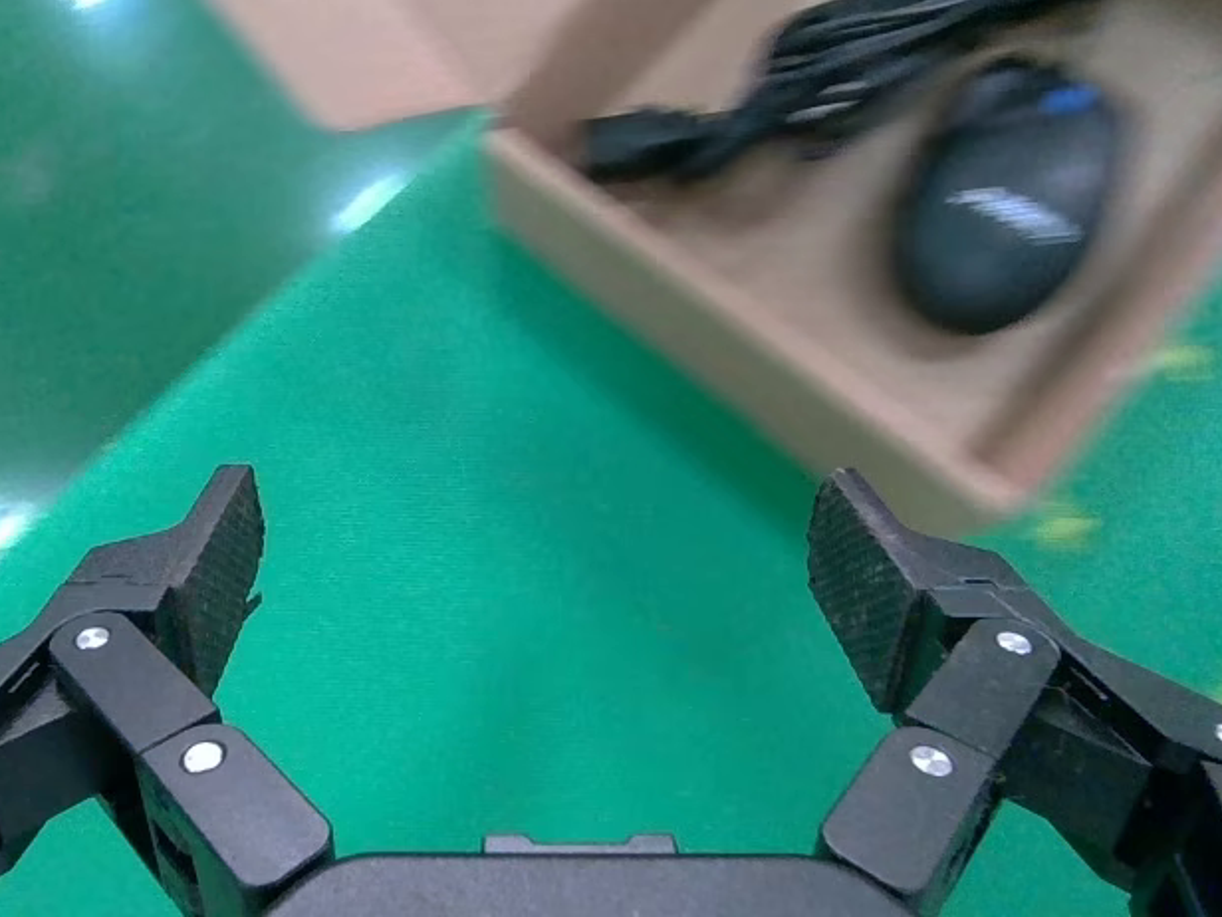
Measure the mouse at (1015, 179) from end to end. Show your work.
Physical size ≈ 8.5 cm
Edge pixels: (946, 329), (1066, 69)
Size in pixels = √((1066 - 946)² + (329 - 69)²) = 286 px
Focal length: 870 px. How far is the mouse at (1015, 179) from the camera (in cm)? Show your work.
Distance = focal length · physical size / size in pixels = 870 · 8.5 / 286 = 25.9 cm
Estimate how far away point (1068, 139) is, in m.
0.246
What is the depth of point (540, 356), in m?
0.282
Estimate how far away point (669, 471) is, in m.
0.271
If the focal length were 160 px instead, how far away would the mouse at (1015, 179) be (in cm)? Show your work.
Distance = focal length · physical size / size in pixels = 160 · 8.5 / 286 = 4.8 cm
